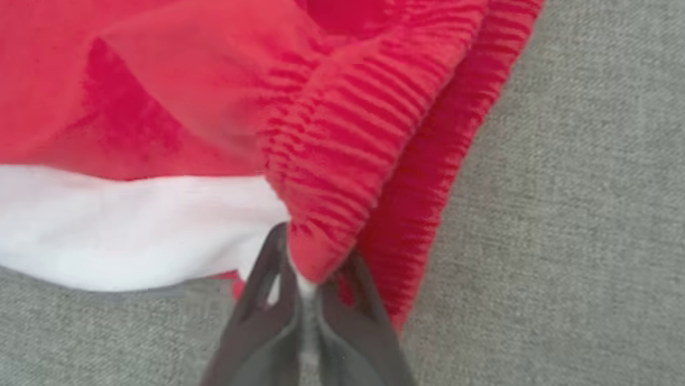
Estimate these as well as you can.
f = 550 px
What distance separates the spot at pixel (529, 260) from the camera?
It's roughly 0.114 meters from the lens.

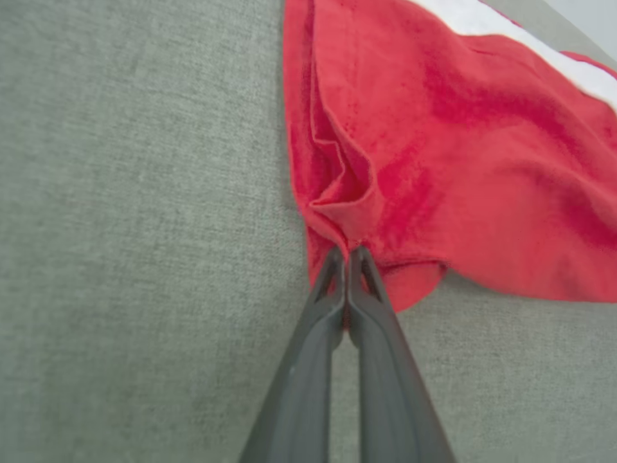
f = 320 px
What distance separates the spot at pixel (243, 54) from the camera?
It's roughly 0.108 meters from the lens.

